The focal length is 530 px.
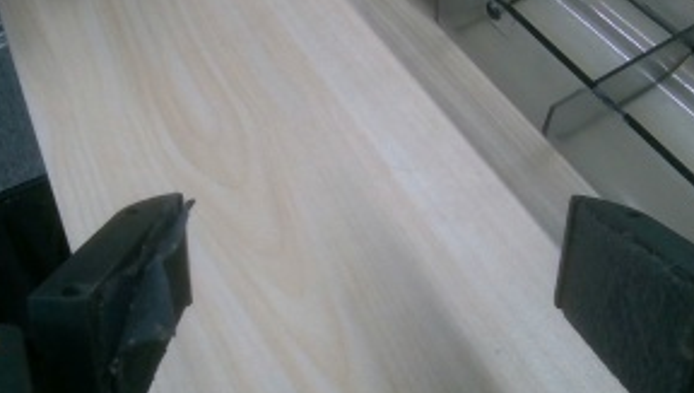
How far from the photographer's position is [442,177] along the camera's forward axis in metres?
0.17

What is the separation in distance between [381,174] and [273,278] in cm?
5.0

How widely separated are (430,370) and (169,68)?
0.504ft

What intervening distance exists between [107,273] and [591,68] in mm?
176

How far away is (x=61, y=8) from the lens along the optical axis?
0.783 feet

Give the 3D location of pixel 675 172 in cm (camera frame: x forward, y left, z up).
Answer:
(12.1, -7.4, 0.5)

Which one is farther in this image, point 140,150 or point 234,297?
point 140,150

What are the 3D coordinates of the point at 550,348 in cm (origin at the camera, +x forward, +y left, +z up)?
(14.8, -5.6, -4.2)

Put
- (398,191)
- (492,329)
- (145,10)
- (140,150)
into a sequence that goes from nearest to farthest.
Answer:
(492,329) < (398,191) < (140,150) < (145,10)

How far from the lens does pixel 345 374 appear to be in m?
0.15

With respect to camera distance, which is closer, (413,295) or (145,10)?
(413,295)

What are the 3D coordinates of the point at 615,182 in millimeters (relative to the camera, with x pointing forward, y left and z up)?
(156, -78, 4)

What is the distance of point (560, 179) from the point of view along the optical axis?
17.0cm

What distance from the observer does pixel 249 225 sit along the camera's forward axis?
0.18m

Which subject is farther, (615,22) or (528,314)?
(615,22)

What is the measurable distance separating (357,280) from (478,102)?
77 millimetres

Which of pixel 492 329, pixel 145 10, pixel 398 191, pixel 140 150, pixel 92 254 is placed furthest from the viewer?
pixel 145 10

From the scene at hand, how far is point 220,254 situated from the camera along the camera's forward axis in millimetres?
173

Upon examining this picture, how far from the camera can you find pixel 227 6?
22.5 cm

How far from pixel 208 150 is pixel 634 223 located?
146mm

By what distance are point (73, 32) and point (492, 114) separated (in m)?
0.19

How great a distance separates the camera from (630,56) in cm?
18.6

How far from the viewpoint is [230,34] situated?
217mm
